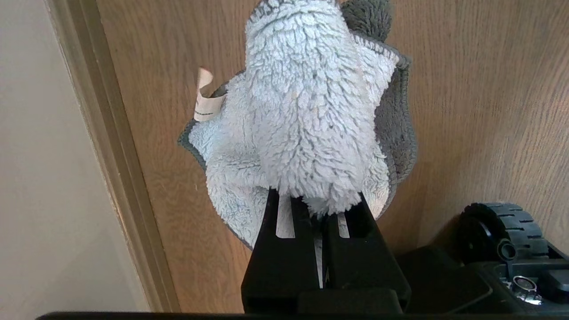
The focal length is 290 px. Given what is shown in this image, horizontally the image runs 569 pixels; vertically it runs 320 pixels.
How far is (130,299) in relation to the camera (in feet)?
1.638

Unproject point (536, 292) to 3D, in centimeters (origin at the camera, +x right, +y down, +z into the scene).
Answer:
(28.7, 14.5, 32.6)

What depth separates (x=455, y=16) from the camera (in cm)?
38.5

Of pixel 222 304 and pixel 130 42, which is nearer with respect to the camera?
pixel 130 42

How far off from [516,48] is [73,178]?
634mm

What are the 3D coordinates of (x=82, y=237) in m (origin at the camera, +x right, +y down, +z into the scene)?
(-0.285, 0.101, 0.404)

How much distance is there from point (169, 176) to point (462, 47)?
48.3 centimetres

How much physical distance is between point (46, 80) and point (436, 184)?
0.568m

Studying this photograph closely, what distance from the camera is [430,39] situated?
0.396 m

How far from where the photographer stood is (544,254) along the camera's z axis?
38.5cm

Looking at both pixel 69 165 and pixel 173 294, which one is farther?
pixel 173 294

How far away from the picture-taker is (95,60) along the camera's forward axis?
38.9 centimetres

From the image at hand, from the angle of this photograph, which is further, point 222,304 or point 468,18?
point 222,304

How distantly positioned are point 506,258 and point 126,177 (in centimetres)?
56.8

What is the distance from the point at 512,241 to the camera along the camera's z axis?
39.4 cm

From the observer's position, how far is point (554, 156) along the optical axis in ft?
1.483

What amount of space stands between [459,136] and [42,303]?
0.618 meters

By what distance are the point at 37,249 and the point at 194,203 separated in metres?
0.211

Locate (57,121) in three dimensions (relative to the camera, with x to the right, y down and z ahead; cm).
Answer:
(-28.5, -5.6, 36.0)

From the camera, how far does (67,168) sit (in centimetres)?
37.6

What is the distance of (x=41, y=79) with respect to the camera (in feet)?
1.110
